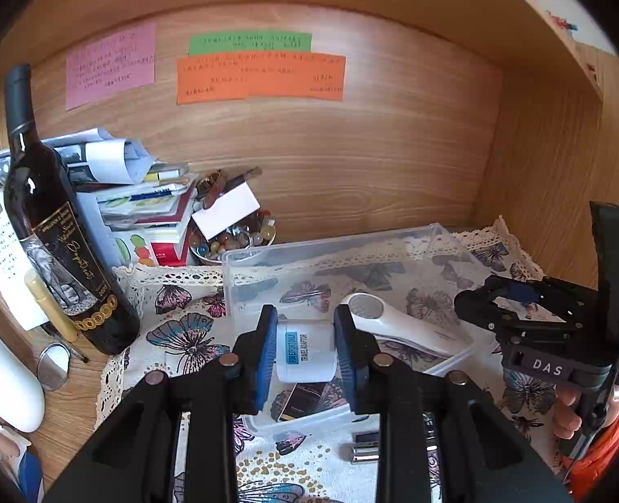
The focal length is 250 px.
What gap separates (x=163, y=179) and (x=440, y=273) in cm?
36.7

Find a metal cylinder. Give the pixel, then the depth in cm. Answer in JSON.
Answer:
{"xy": [363, 453], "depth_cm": 13.9}

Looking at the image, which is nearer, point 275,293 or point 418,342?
point 418,342

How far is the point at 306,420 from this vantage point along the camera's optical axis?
0.11 meters

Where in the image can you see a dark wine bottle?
(51, 230)

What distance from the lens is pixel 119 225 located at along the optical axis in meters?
0.18

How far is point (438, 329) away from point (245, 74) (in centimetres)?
35.1

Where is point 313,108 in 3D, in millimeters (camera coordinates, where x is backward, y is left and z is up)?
(-282, -6, 181)

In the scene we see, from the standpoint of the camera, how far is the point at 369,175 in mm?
358

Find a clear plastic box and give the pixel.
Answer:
(242,258)

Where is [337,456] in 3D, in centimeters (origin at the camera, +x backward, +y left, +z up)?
(-14.5, -2.2, -15.8)

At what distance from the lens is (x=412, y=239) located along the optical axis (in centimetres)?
34.5

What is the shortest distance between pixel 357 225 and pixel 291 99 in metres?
0.23

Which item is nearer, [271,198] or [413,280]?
[413,280]

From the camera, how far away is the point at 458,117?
1.042ft

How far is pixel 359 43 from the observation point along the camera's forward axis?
23.2 cm

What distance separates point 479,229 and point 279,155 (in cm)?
36.8

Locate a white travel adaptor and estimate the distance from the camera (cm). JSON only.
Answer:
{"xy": [306, 351], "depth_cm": 11.3}

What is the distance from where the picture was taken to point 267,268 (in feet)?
0.91

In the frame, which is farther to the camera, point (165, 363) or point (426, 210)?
point (426, 210)

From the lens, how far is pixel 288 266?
0.29m
